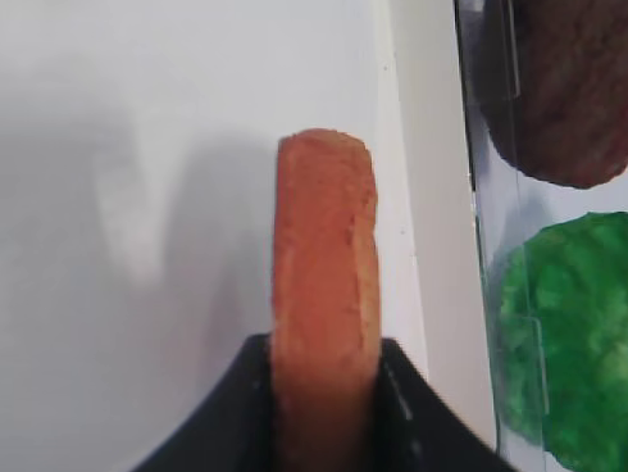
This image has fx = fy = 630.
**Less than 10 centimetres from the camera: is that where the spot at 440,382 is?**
no

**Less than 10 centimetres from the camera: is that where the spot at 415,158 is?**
no

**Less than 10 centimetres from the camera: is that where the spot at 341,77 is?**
no

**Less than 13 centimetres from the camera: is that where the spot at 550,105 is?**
no

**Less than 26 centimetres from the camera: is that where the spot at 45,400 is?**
yes

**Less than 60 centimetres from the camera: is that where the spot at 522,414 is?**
yes

